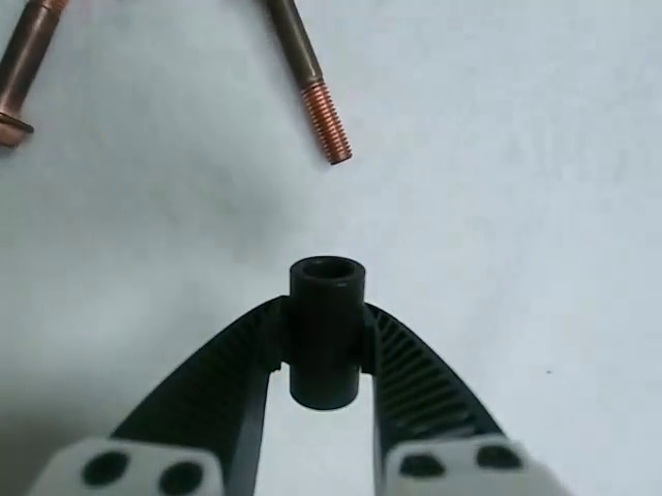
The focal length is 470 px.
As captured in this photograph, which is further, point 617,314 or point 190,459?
point 617,314

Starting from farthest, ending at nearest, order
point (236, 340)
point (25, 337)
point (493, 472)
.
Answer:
point (25, 337), point (236, 340), point (493, 472)

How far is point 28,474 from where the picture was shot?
0.532 ft

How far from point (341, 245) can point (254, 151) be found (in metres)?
0.046

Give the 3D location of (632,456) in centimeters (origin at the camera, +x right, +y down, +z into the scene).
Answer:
(12.0, 8.6, 19.2)

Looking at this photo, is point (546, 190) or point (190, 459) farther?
point (546, 190)

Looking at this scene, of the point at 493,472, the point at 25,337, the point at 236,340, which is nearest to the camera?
the point at 493,472

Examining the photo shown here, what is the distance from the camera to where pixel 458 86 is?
17.2 cm

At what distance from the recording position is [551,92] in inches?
6.97

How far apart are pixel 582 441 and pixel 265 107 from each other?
0.588 feet

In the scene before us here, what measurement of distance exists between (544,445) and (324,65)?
169 mm

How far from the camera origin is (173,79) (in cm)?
15.9

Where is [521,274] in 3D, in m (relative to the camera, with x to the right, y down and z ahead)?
(0.070, 0.010, 0.180)

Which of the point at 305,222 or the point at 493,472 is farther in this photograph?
the point at 305,222

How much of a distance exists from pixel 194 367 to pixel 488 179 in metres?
0.126

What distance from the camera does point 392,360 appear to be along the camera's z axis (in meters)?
0.107

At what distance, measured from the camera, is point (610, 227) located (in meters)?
0.184

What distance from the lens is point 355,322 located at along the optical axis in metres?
0.121

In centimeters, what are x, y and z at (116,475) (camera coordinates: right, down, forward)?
(-3.4, 3.5, 7.2)

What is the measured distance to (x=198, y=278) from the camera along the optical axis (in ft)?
0.540

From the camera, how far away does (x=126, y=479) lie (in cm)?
6.9

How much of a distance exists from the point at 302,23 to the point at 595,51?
0.112 meters

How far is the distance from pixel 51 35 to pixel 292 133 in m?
0.083
